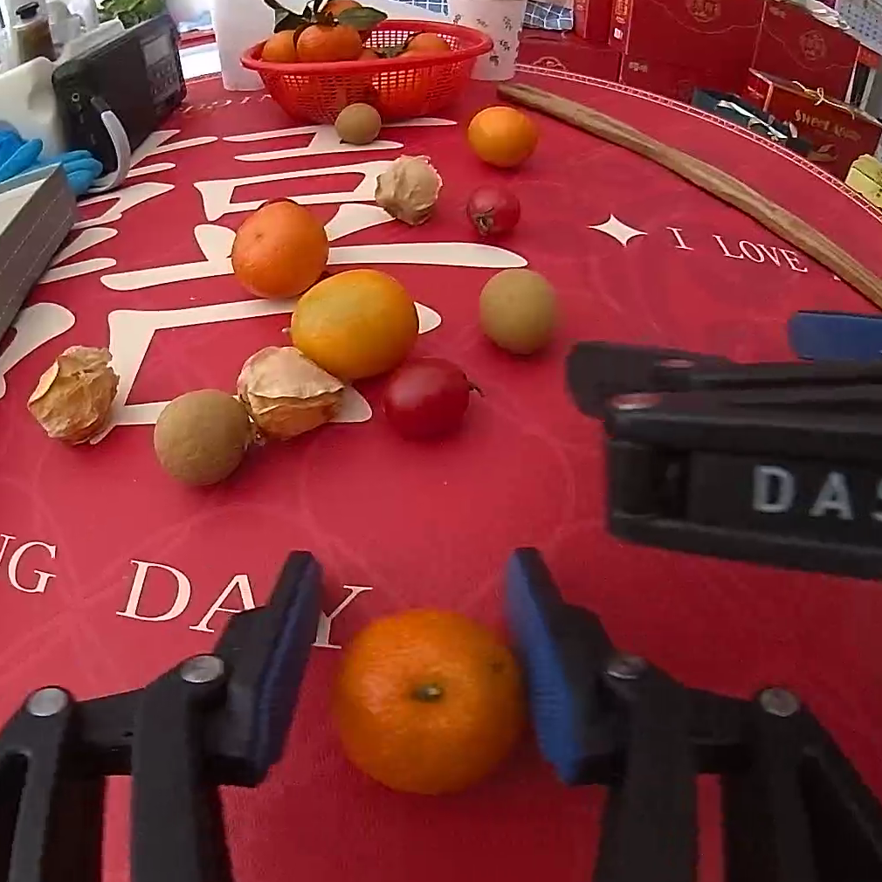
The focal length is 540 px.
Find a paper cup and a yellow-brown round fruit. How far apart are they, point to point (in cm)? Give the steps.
Paper cup: at (484, 6), depth ≈ 31.6 cm
Yellow-brown round fruit: at (518, 298), depth ≈ 16.1 cm
Difference in the image plane ≈ 28.8 cm
Depth difference = 31.6 - 16.1 = 15.5 cm
Distance = sqrt(difference in the image plane^2 + depth difference^2) = sqrt(28.8^2 + 15.5^2) = 32.7 cm
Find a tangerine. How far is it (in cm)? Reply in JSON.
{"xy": [425, 704], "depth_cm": 8.6}
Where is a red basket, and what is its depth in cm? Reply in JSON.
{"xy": [402, 89], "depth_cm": 27.3}
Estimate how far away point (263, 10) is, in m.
0.324
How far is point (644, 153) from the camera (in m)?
0.279
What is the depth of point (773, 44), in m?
0.919
